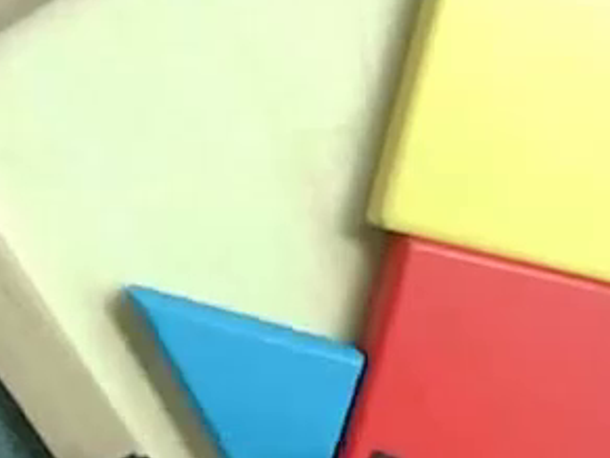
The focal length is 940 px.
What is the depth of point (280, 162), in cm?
13.1
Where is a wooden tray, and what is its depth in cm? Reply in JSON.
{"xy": [15, 331], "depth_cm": 13.0}
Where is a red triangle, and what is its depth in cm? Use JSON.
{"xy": [548, 413], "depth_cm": 13.4}
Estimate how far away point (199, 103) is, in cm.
12.8
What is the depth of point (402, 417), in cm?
13.3
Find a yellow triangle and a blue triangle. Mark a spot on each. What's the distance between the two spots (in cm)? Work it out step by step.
Yellow triangle: pixel (590, 99), depth ≈ 12.7 cm
Blue triangle: pixel (255, 402), depth ≈ 13.3 cm
Offset in the image plane ≈ 6.1 cm
Depth offset = 13.3 - 12.7 = 0.6 cm
Straight-line distance = sqrt(offset in the image plane^2 + depth offset^2) = sqrt(6.1^2 + 0.6^2) = 6.1 cm
